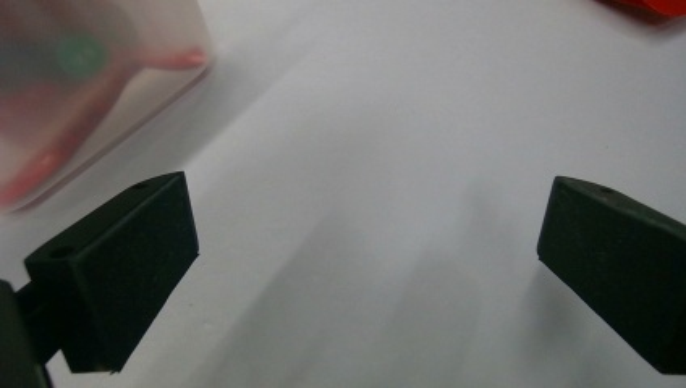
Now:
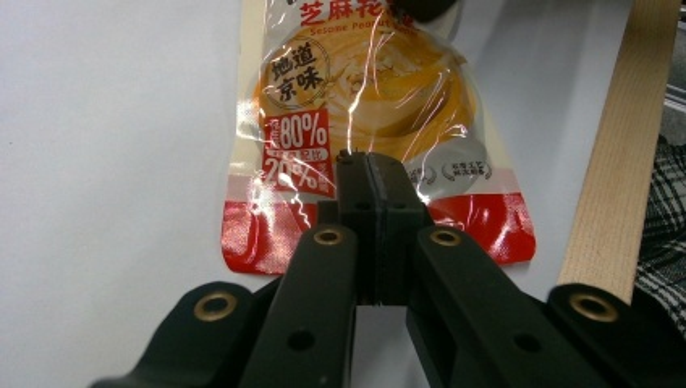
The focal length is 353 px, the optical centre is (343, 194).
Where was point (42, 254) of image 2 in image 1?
[352, 120]
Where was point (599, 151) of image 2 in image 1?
out of view
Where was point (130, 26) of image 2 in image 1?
out of view
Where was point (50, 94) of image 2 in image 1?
[337, 28]
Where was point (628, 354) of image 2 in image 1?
on the gripper
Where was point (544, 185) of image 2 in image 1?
out of view
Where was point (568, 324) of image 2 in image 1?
on the gripper
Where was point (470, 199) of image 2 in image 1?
out of view
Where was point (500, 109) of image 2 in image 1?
out of view
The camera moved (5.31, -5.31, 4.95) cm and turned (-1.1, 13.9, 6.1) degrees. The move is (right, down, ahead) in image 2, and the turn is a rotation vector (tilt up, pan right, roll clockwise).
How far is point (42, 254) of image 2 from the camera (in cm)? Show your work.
Same point in image 1: (352, 120)
Lens distortion: small
Corrected for the turn = (352, 120) rotated by (1.1, -13.9, -6.1) degrees = (256, 115)
Disparity in x = 256 - 42 = 214 px
Pixels from centre = 256 - 343 = -87 px
Depth = (focal length * move right - pixels from centre * move ahead) / disparity = (353 * 5.31 - (-87) * 4.95) / 214 = (1874.43 - (-430.65)) / 214 = 2305.08 / 214 = 10.8 cm
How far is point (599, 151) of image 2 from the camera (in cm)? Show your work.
Same point in image 1: out of view, so can't triangulate
Estimated depth ~ 13.6 cm
